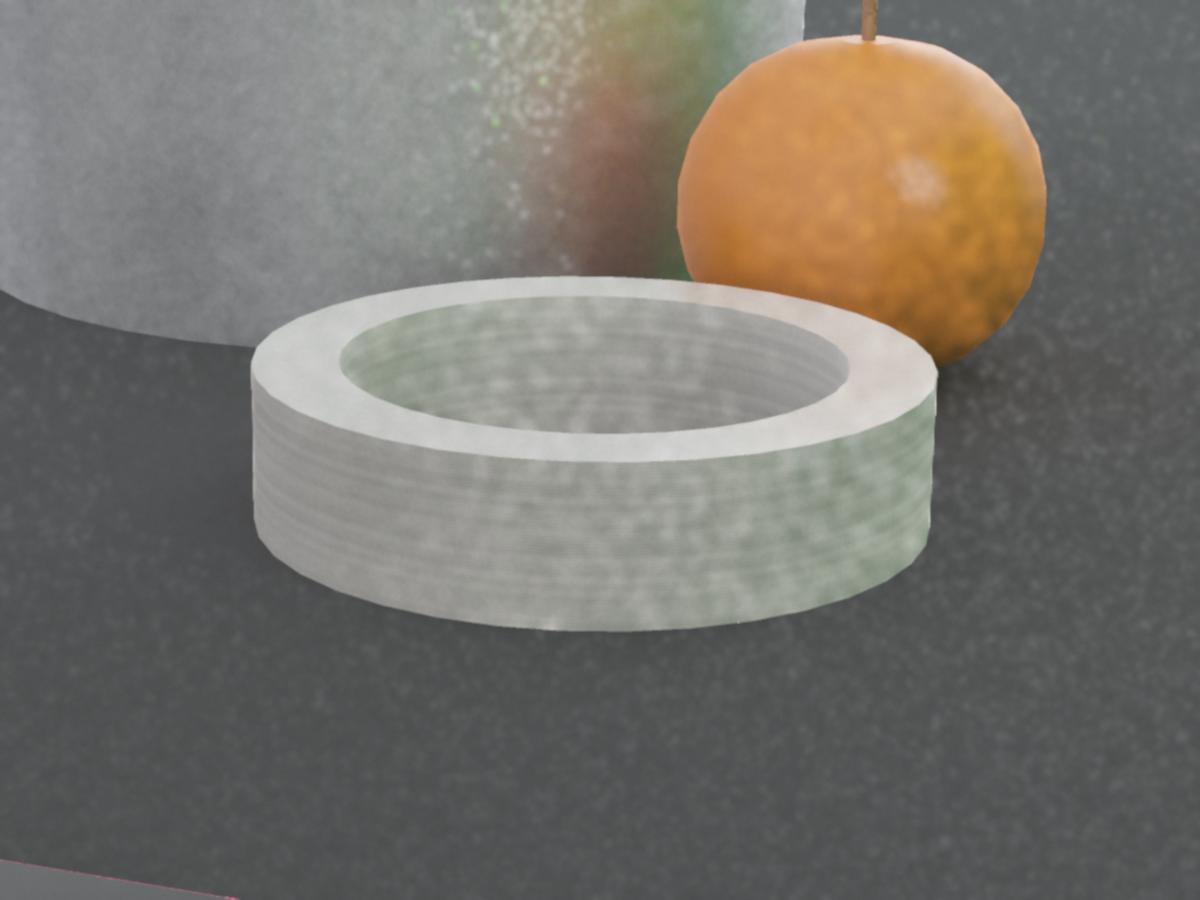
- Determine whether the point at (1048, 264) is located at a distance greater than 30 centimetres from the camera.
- Yes
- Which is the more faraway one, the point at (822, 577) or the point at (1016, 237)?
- The point at (1016, 237)
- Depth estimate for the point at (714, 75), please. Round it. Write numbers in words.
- Fifty-six centimetres
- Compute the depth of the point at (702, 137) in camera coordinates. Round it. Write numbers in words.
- Fifty-two centimetres
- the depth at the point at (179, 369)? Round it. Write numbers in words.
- Fifty-three centimetres
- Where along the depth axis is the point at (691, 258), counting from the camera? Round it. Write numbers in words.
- Fifty-two centimetres
